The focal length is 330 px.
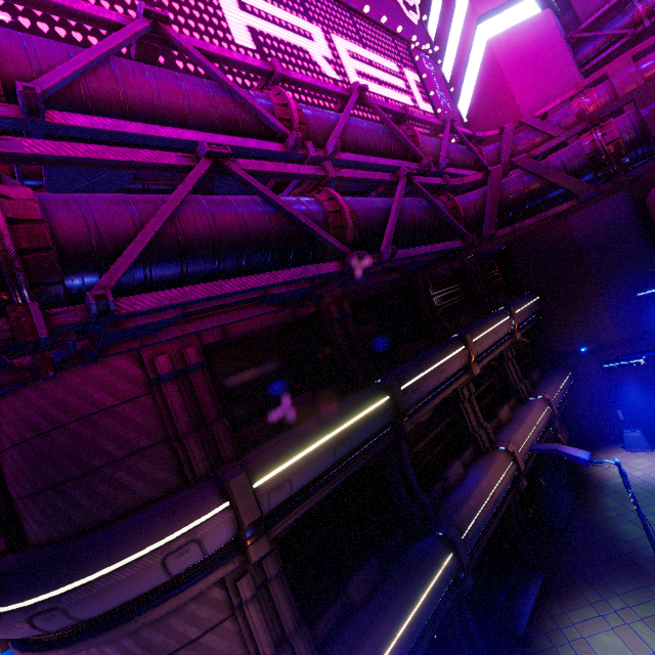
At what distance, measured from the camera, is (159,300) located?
12.8ft

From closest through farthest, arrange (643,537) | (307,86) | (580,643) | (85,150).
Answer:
(85,150) < (307,86) < (580,643) < (643,537)

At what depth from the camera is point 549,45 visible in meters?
17.4

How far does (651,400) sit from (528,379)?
5967mm

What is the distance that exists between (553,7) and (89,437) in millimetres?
30670

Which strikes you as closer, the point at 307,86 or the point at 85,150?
the point at 85,150

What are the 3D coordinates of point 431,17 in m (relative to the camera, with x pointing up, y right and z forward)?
(18.95, 6.36, 20.05)

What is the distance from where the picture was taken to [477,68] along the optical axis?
19016 millimetres

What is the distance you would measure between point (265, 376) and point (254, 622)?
506 cm

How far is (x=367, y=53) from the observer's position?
42.2ft

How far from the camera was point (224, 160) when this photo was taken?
4.78 metres

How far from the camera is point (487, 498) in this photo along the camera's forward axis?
10914 mm

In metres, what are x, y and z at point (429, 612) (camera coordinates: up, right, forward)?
(-7.11, 2.54, 8.16)

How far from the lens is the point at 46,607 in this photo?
17.0 feet

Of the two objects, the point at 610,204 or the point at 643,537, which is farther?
the point at 610,204

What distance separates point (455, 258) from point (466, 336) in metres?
3.02

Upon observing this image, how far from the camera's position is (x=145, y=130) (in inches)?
187

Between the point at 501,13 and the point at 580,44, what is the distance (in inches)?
185

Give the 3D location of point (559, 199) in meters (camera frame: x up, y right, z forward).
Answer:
(4.53, 8.18, 11.55)

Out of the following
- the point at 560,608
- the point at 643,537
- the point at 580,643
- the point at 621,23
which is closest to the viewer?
the point at 580,643

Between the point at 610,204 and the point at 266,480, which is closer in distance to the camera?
the point at 266,480

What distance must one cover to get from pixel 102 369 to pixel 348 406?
5.55 m

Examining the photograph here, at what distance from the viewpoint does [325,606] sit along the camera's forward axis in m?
7.80
